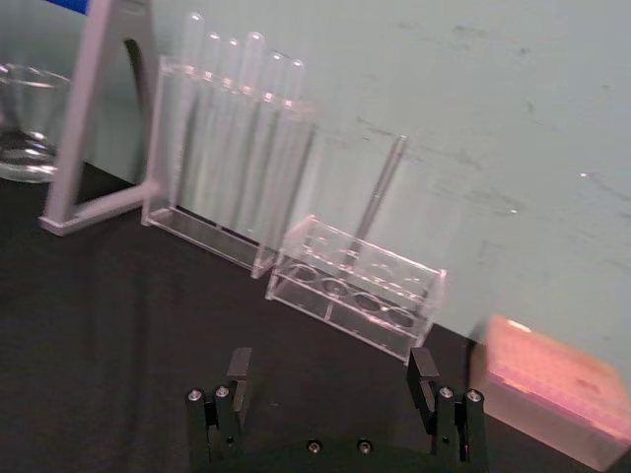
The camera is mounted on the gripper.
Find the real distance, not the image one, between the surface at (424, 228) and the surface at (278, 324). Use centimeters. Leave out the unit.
18.2

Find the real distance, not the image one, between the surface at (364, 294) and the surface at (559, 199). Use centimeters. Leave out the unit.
20.9

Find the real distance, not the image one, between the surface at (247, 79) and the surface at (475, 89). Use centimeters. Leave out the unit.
21.1

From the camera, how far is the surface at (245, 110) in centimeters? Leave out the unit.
42.6

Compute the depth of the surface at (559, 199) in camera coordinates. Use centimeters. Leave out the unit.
35.6

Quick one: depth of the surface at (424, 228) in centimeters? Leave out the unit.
41.0

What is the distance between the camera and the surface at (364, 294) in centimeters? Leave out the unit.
42.3

